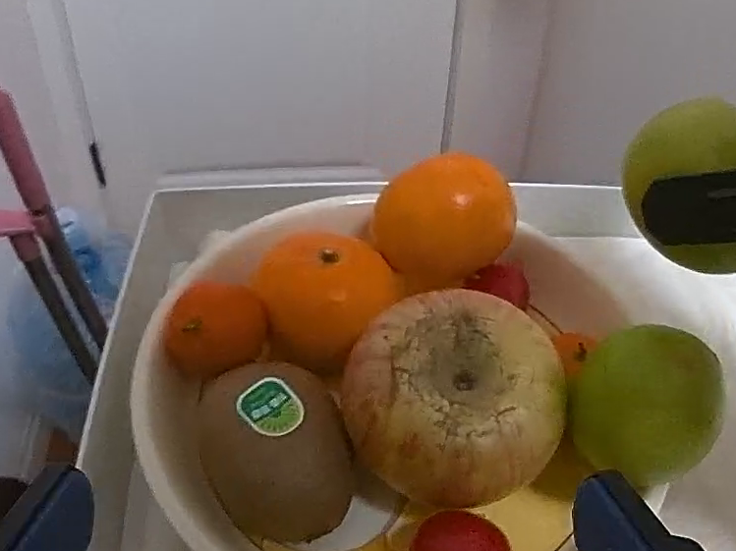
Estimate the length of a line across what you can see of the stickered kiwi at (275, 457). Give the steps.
Actual span ≈ 6.0 cm
Opposite edges: (246, 366), (303, 543)
Span in the image = sqrt((303 - 246)^2 + (543 - 366)^2) = 186 px
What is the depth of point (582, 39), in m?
0.927
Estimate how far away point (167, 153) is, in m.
1.226
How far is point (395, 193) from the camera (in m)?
0.229
